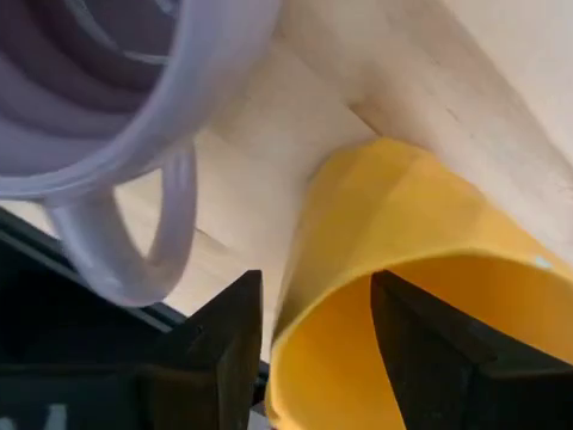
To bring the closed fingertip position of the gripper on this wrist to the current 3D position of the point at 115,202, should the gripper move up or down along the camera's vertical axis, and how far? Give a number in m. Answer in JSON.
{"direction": "up", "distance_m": 0.022}

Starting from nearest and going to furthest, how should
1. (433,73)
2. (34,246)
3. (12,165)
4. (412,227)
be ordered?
(12,165) < (412,227) < (433,73) < (34,246)

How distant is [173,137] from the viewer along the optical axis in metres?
0.072

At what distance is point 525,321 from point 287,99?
0.120 meters

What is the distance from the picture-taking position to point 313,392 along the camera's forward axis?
0.126 meters

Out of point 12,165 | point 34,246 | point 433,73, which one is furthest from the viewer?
point 34,246

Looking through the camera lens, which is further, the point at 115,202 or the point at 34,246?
the point at 34,246

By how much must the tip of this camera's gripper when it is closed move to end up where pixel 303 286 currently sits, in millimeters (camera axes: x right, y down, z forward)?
(-5, 0, -3)

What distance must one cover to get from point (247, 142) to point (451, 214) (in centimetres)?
9.8

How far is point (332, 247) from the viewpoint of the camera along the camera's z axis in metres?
0.111

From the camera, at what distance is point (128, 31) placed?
0.153m

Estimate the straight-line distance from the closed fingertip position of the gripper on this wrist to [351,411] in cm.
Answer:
5.4

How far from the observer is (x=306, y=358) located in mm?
128

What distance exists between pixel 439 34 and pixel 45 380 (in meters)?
0.167

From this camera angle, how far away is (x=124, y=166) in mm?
72

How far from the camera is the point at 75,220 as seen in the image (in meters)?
0.081

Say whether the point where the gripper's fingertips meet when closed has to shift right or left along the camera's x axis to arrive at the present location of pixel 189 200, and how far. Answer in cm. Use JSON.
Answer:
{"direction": "left", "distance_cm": 4.1}

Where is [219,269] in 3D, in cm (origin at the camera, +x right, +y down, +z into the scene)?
(-3.7, 3.0, 21.0)

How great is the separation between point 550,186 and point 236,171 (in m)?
0.148

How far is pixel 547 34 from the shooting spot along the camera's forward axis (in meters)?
0.150

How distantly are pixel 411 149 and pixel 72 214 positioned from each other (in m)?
0.132

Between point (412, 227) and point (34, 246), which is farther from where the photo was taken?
point (34, 246)

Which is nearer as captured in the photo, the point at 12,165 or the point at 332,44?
the point at 12,165

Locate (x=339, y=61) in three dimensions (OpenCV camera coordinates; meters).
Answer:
(0.022, -0.063, 0.158)

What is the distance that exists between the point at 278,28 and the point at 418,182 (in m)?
0.082

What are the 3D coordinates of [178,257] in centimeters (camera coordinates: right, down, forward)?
(-3.4, 1.3, 12.1)

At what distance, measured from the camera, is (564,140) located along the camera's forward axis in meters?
0.170
